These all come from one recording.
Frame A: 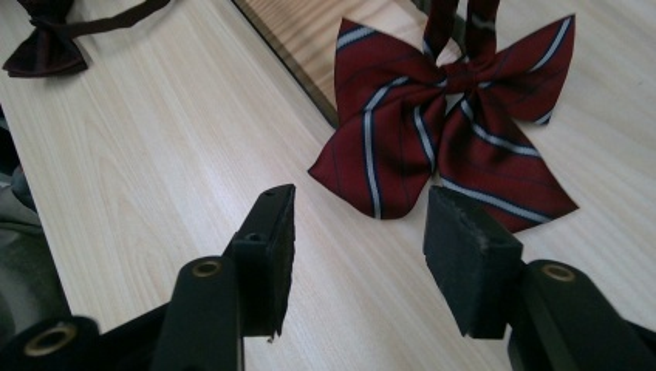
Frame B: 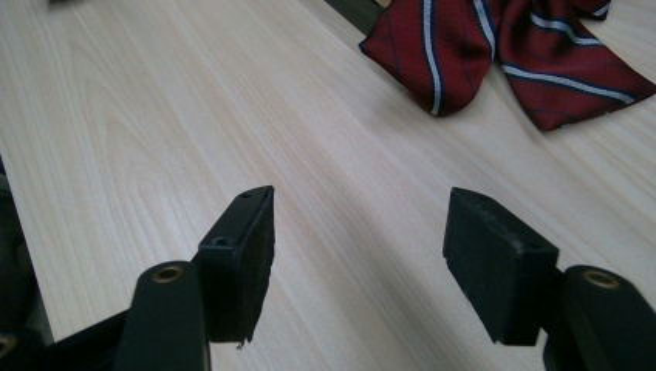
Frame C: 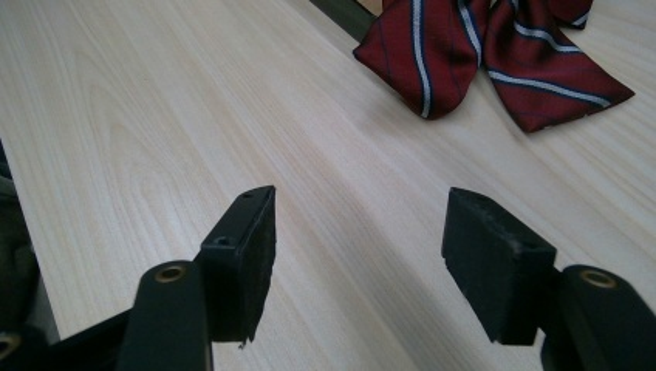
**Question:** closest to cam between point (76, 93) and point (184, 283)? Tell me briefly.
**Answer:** Should be point (184, 283).

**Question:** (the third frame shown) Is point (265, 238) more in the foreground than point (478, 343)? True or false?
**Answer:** True.

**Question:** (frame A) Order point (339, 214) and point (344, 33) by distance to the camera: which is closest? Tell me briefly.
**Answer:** Point (344, 33) is in front.

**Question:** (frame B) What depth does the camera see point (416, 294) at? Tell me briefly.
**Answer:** I'd estimate 15.1 centimetres.

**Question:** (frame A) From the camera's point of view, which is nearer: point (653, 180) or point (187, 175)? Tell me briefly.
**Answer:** That's point (653, 180).

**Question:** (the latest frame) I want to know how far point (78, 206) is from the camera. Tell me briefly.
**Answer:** It's roughly 19.9 centimetres from the lens.

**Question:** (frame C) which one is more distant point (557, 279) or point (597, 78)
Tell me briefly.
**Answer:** Probably point (597, 78).

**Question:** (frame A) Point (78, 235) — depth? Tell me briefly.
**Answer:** Around 25.7 centimetres.

